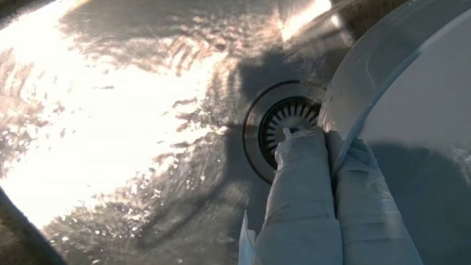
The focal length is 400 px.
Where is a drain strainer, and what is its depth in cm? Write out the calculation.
Location: (284, 109)
Edge pixels: (248, 159), (305, 87)
Size in the image = √((305 − 248)² + (159 − 87)²) = 92 px
Actual size ≈ 10.0 cm
Depth = focal length × actual size / size in the image = 400 × 10.0 / 92 = 43.5 cm
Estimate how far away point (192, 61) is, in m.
0.41
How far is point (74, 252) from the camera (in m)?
0.40
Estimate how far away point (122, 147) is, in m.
0.40
